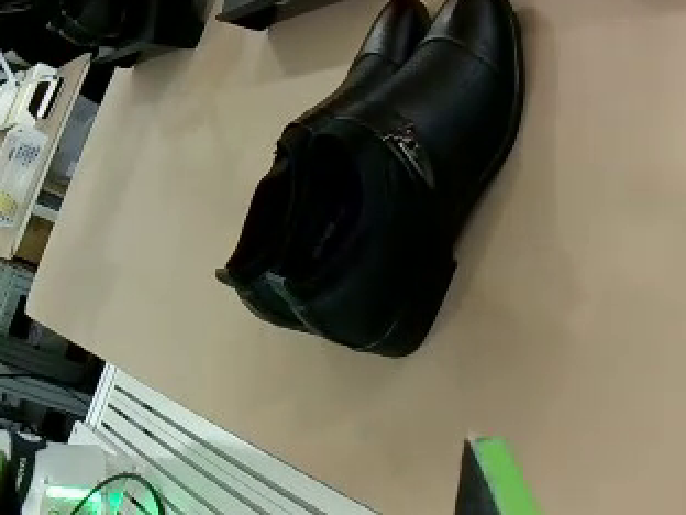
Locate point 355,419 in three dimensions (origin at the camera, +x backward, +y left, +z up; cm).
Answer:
(-52.7, -1.0, -10.8)

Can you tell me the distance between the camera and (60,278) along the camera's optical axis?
3.557 ft

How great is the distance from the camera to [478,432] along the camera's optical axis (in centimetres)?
44.5

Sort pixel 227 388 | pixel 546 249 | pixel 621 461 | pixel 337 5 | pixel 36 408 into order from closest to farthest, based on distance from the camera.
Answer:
pixel 621 461, pixel 546 249, pixel 227 388, pixel 337 5, pixel 36 408

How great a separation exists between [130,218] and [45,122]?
1.18 m

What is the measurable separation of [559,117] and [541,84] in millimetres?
33

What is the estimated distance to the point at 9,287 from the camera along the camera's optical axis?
6.394 ft

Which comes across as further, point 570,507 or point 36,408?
point 36,408

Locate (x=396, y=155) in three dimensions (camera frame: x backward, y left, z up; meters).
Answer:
(-0.471, -0.033, 0.061)

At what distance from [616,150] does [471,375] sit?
0.15m

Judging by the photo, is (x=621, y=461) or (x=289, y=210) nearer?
(x=621, y=461)

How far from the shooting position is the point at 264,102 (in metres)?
0.79

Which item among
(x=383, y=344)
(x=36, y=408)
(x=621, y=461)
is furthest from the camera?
(x=36, y=408)

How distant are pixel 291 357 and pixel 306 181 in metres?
0.17

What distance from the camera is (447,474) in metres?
0.45

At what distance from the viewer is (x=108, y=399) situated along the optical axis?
45.19 inches

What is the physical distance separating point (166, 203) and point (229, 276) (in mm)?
376

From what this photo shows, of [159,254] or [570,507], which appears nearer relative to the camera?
[570,507]

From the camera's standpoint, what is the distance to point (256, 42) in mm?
853

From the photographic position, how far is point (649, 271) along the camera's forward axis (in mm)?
397

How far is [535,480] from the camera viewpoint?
0.40 metres

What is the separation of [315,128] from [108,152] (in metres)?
0.68

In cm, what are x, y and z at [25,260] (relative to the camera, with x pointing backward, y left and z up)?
(-194.5, 82.1, -1.0)
